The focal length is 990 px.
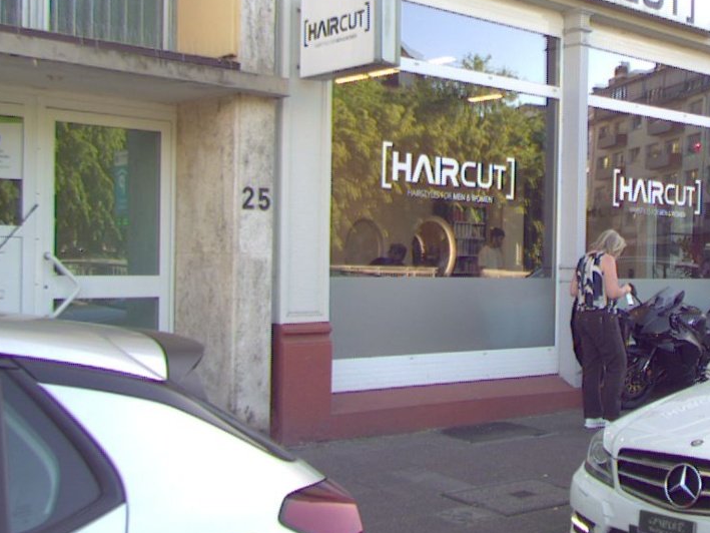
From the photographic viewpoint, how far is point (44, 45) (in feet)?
19.5

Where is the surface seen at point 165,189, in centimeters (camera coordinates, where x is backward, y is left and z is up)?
(-764, 142, 55)

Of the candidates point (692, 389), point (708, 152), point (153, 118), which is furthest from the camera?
point (708, 152)

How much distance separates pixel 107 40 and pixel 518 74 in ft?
13.1

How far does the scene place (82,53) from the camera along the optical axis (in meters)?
6.10

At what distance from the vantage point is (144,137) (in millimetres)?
8193

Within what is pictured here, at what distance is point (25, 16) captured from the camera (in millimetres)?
7025

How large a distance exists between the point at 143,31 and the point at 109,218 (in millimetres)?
1864

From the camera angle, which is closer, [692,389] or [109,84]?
[692,389]

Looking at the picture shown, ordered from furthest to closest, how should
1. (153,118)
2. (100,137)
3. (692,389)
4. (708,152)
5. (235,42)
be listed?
(708,152)
(100,137)
(153,118)
(235,42)
(692,389)

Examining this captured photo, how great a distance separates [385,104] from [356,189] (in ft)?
4.33

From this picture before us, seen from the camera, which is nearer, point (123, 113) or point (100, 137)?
point (123, 113)

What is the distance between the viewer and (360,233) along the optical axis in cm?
1415

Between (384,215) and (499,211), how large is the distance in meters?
1.99

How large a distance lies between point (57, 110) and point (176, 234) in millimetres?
1217

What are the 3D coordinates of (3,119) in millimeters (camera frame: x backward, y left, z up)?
(-6936, 2365, 955)

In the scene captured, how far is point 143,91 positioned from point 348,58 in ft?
5.29

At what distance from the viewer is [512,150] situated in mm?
9442

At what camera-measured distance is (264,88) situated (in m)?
7.06

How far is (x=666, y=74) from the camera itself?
40.7ft

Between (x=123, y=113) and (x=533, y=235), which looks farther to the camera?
(x=533, y=235)

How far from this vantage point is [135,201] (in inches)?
326

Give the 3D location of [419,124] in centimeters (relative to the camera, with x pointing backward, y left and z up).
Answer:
(-1472, -96, 202)
